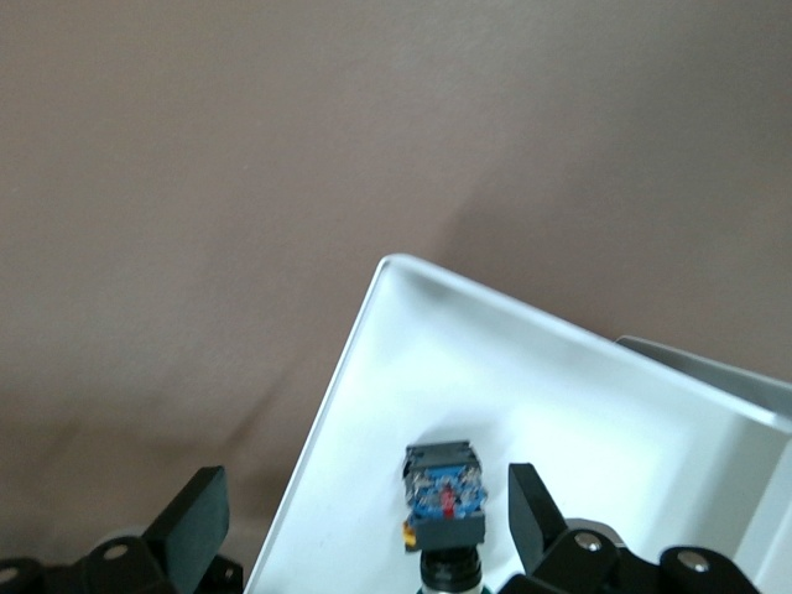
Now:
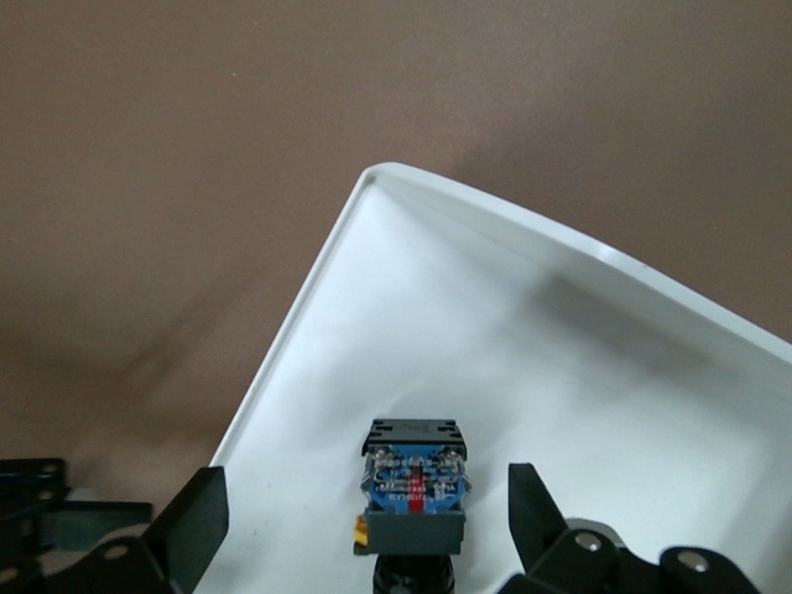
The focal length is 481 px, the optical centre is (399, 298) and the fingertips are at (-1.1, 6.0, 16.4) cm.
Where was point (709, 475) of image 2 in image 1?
[650, 460]
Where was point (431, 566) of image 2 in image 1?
[463, 554]
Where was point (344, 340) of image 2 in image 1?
[378, 388]
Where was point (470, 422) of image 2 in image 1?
[482, 442]
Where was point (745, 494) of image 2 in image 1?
[673, 468]
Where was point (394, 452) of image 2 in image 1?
[428, 475]
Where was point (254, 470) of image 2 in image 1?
[316, 497]
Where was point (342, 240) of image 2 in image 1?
[364, 316]
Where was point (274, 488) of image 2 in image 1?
[333, 509]
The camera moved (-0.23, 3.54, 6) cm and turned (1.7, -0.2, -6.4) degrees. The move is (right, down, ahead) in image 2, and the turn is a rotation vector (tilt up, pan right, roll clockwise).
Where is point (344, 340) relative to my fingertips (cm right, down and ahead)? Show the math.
In image 1: (378, 388)
Lens distortion: small
Without the rotation = (378, 388) rotated by (-1.7, 0.2, 6.4) degrees = (369, 400)
Shift in y = 400 - 340 = 60 px
Pixels from centre = 400 - 298 = 102 px
Depth = (focal length × move down - pixels from centre × move ahead) / shift = (481 × 3.54 - 102 × 6) / 60 = (1702.74 - 612) / 60 = 1090.74 / 60 = 18.2 cm
Right of the camera = (x - centre x) × depth / focal length = (344 - 399) × 18.2 / 481 = -2.1 cm
Down from the camera = (y - centre y) × depth / focal length = (340 - 298) × 18.2 / 481 = 1.6 cm
From the fingertips = (right, down, depth) - fingertips = (-2.1, 1.6, 18.2) - (-1.1, 6.0, 16.4) = (-1.0, -4.4, 1.8) cm
Would closing now pinch that exact spot? no
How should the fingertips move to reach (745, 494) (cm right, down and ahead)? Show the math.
In image 1: (673, 468)
Lens distortion: small
Without the rotation = (673, 468) rotated by (-1.7, 0.2, 6.4) degrees = (657, 515)
Shift in x = 657 - 745 = -88 px
Pixels from centre = 657 - 399 = 258 px
Depth = (focal length × move right - pixels from centre × move ahead) / shift = (481 × (-0.23) - 258 × 6) / (-88) = (-110.63 - 1548) / (-88) = -1658.63 / (-88) = 18.8 cm
Right of the camera ≈ 13.7 cm
Down from the camera ≈ 7.8 cm
From the fingertips = (right, down, depth) - fingertips = (13.7, 7.8, 18.8) - (-1.1, 6.0, 16.4) = (14.8, 1.8, 2.4) cm
Would closing now pinch that exact spot? no
